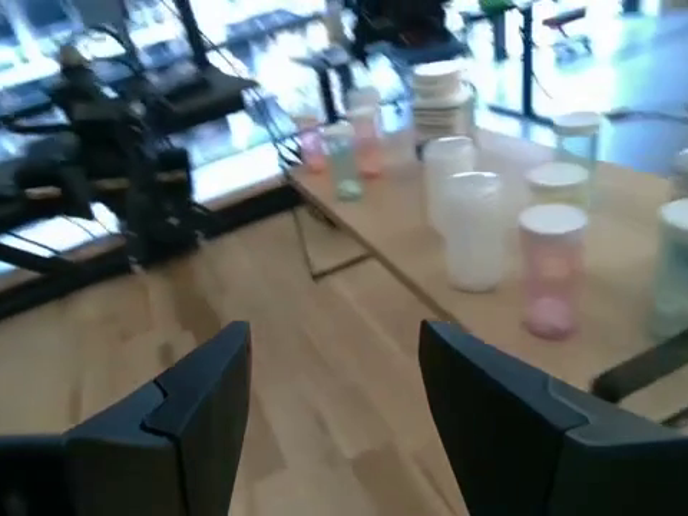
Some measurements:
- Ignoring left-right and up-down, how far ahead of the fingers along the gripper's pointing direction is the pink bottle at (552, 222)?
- 95 mm
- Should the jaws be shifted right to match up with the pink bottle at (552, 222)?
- yep
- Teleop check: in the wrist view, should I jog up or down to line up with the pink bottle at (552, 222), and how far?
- 1 mm up
